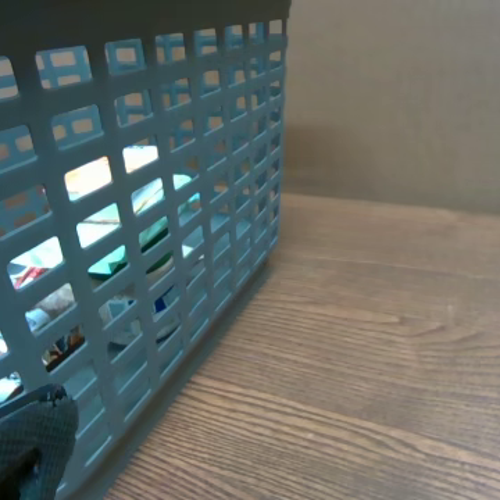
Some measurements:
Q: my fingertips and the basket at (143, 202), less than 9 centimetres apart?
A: No.
